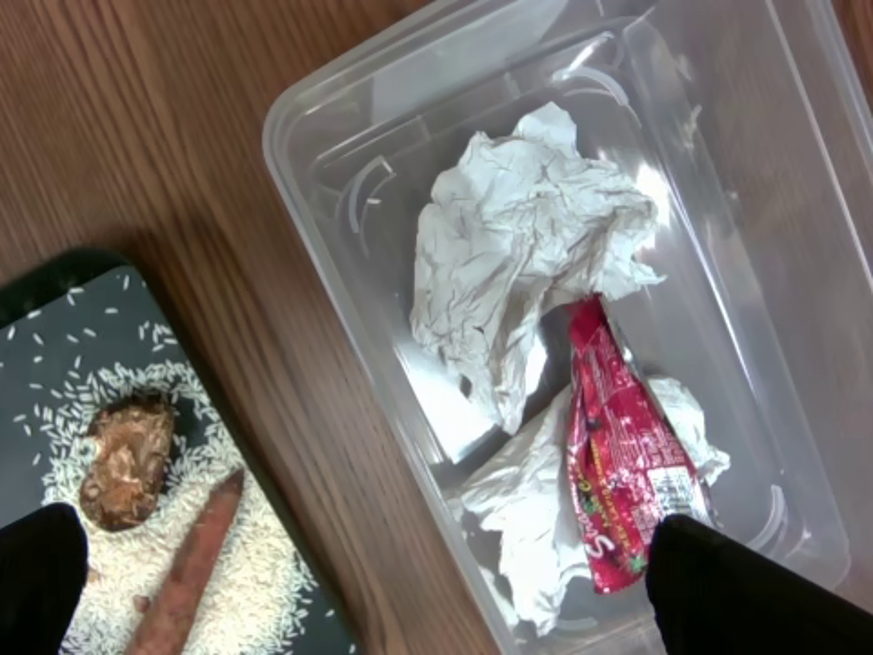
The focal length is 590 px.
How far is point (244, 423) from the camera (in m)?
0.307
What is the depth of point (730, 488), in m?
0.317
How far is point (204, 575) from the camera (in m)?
0.298
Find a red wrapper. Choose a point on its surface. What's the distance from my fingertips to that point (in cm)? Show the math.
Where the fingertips would meet: at (363, 537), depth ≈ 9.5 cm
Red wrapper: at (628, 463), depth ≈ 27.1 cm
Forward = object depth - fingertip depth = 27.1 - 9.5 = 17.6 cm
Right of the fingertips ≈ 12.0 cm
Down from the fingertips ≈ 2.8 cm
Total distance = √(forward² + right² + down²) = √(17.6² + 12.0² + 2.8²) = 21.5 cm
